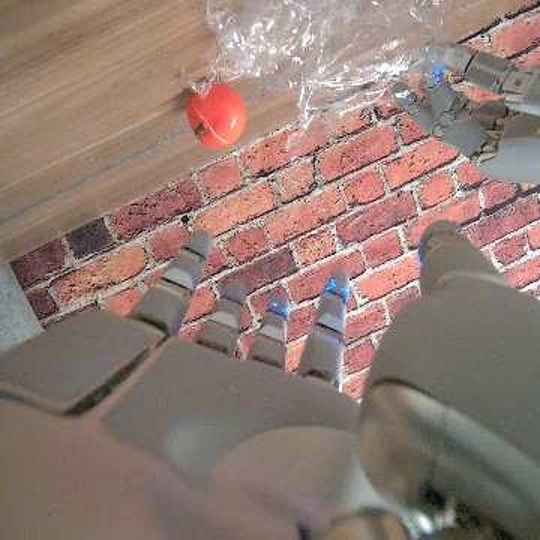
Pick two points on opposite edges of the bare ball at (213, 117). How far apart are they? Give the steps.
Physical size: about 5.7 cm
Edge pixels: (191, 129), (243, 103)
Apparent size = sqrt((243 - 191)^2 + (129 - 103)^2) = 58 px
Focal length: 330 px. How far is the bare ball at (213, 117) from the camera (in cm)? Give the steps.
Distance = focal length * physical size / apparent size = 330 * 5.7 / 58 = 32.4 cm
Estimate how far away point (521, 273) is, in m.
0.833
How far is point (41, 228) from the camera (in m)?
0.547
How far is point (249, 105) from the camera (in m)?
0.462
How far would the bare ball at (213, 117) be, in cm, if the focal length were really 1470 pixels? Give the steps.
Distance = focal length * physical size / apparent size = 1470 * 5.7 / 58 = 144.5 cm
